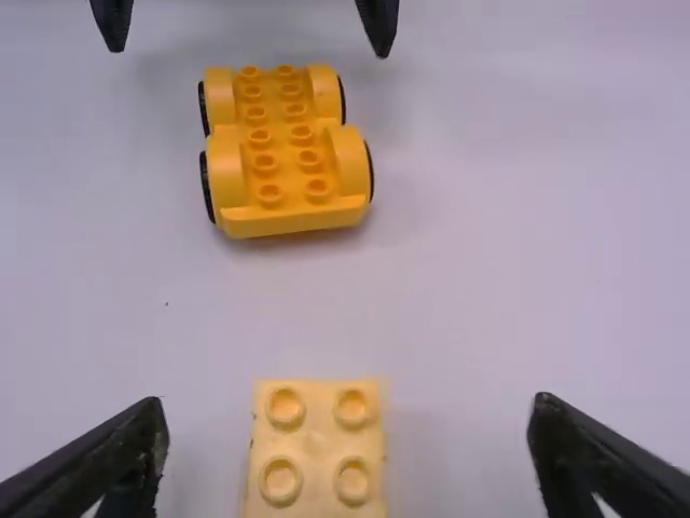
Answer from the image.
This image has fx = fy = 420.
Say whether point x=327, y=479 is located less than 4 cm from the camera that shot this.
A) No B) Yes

A)

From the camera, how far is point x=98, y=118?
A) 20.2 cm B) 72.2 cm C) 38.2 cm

A)

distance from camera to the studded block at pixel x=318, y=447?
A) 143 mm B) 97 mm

B)

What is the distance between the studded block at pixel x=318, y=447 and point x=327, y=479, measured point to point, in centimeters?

0.7 cm

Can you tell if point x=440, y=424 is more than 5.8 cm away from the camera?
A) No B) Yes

B)

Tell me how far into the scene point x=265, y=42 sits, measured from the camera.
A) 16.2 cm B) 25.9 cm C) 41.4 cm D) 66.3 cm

B)

